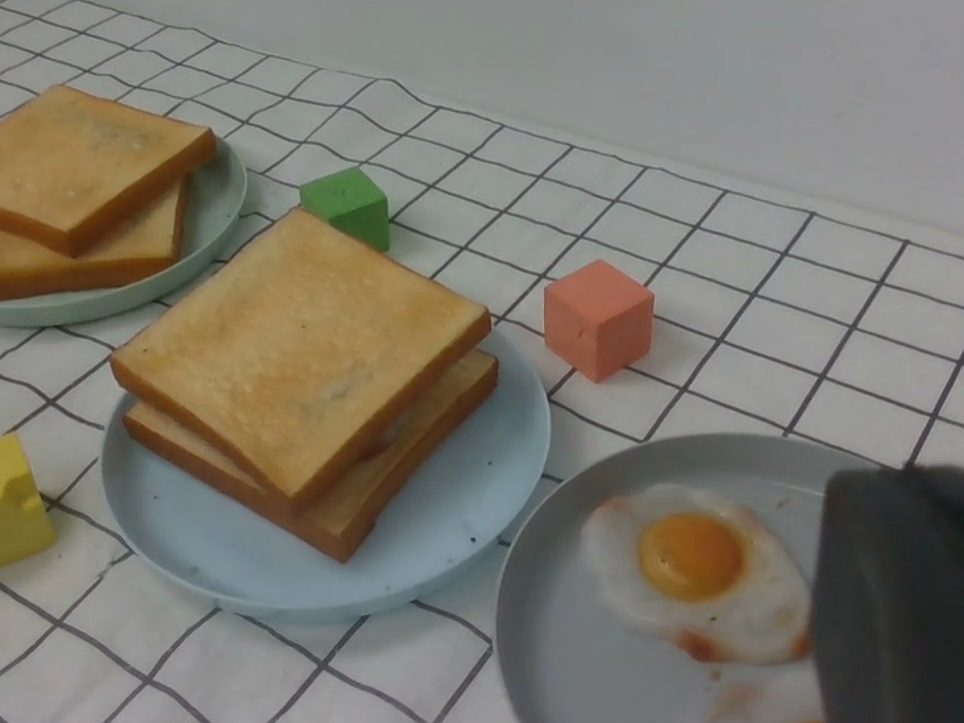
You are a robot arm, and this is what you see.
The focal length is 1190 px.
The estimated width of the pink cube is 0.054m.
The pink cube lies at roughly 0.534m from the camera.
